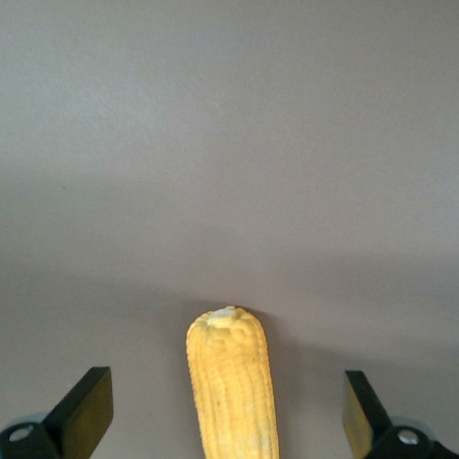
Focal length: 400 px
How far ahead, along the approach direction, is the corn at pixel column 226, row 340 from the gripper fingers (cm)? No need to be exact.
About 7 centimeters along the axis.
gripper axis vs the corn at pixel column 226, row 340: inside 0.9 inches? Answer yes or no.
yes
